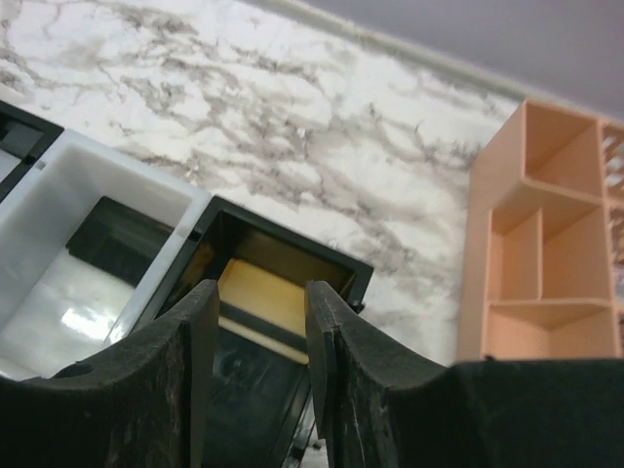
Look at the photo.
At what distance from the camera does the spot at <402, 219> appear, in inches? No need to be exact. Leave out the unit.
16

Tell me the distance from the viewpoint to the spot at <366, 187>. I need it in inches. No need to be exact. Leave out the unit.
16

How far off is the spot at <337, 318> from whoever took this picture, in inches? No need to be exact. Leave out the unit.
4

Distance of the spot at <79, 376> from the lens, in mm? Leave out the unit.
65

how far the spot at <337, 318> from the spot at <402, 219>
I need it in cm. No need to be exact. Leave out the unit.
30

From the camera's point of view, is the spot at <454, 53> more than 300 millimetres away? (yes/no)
yes

